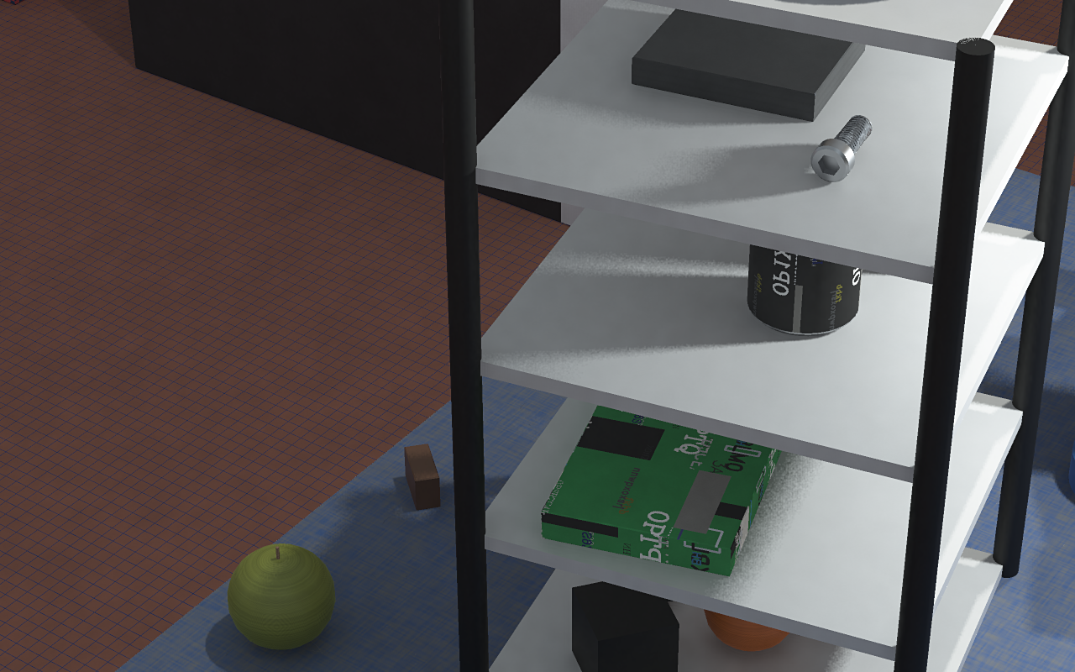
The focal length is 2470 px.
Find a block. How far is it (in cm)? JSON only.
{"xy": [422, 476], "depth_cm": 194.0}
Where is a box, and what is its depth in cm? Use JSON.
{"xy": [744, 64], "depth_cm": 158.2}
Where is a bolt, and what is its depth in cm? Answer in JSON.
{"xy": [841, 150], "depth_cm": 148.5}
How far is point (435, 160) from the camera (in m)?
3.589
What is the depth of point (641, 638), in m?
1.730
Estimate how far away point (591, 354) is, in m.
1.603
